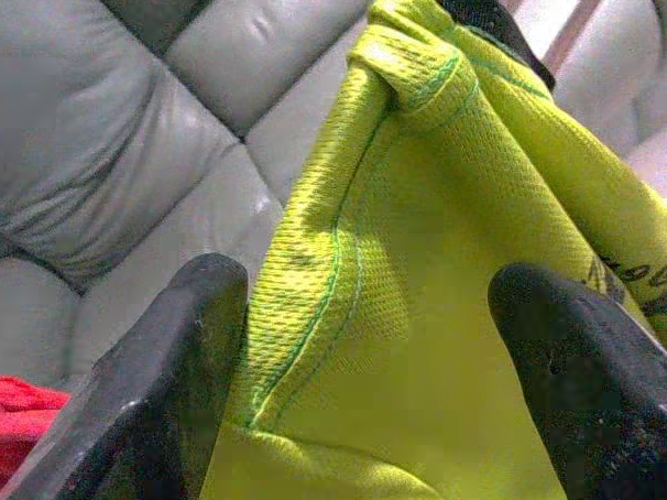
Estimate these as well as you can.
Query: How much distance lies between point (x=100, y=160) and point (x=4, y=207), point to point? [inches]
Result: 8.6 in
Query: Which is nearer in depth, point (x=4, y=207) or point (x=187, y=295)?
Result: point (x=187, y=295)
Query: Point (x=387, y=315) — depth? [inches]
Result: 4.1 in
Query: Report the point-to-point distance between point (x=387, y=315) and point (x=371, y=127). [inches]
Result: 1.7 in
